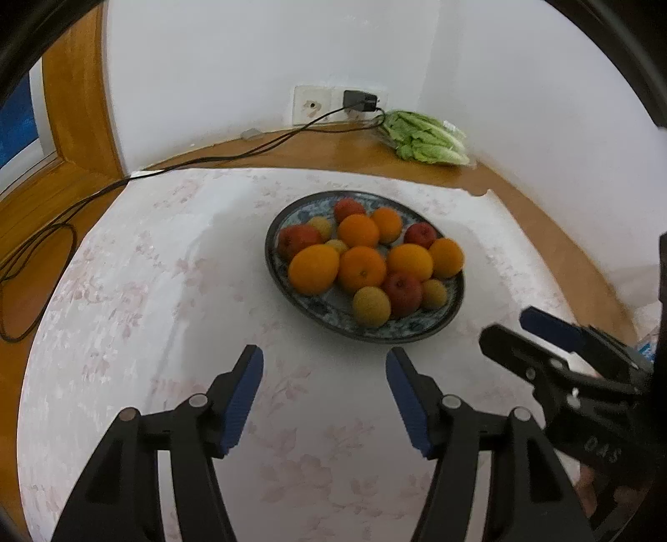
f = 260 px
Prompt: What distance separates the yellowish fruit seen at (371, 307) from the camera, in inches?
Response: About 6.3 in from the camera.

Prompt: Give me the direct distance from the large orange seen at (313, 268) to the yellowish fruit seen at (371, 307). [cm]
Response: Roughly 4.5 cm in a straight line.

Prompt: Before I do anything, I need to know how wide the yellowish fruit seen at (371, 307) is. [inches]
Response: About 1.0 in.

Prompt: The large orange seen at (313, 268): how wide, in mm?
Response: Around 34 mm, I'd say.

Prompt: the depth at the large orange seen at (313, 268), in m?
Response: Its depth is about 0.167 m.

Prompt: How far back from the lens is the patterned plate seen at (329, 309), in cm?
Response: Its depth is about 18.1 cm.

